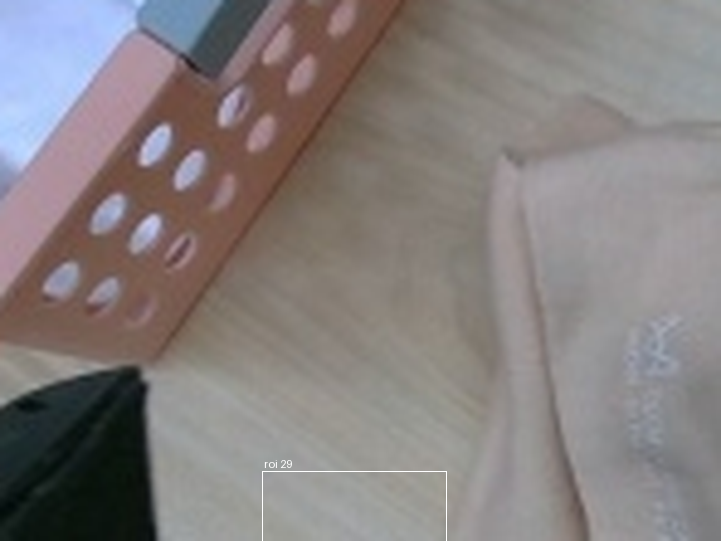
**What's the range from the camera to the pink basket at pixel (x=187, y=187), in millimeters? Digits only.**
214

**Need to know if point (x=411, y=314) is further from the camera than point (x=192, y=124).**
yes

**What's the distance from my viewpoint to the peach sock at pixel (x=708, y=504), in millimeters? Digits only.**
206

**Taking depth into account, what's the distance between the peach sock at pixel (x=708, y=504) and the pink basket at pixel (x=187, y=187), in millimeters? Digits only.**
122

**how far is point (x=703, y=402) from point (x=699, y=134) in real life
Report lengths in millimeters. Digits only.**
57

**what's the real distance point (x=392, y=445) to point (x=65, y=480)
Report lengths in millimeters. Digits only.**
153

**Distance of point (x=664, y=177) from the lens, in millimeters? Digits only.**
222

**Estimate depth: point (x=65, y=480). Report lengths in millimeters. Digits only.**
80

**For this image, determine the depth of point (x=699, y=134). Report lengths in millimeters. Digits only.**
223

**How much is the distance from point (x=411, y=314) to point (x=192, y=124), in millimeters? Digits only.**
64

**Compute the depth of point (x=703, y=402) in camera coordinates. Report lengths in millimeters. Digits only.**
211

